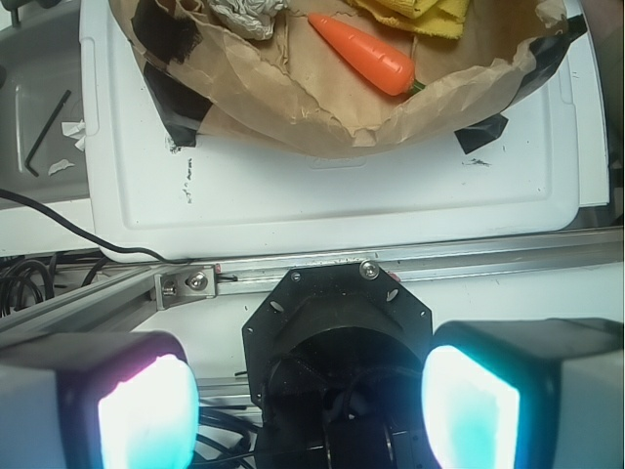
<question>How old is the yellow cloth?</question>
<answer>The photo can't show how old the yellow cloth is.</answer>
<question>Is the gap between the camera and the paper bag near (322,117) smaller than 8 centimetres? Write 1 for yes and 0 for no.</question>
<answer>0</answer>
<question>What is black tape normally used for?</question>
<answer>It is normally used to stick or hold things together.</answer>
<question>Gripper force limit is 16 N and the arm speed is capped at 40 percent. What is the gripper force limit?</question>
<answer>16 N</answer>
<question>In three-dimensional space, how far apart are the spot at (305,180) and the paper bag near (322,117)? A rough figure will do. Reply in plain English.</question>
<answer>roughly 13 centimetres</answer>
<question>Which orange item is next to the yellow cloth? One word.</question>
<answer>Carrot</answer>
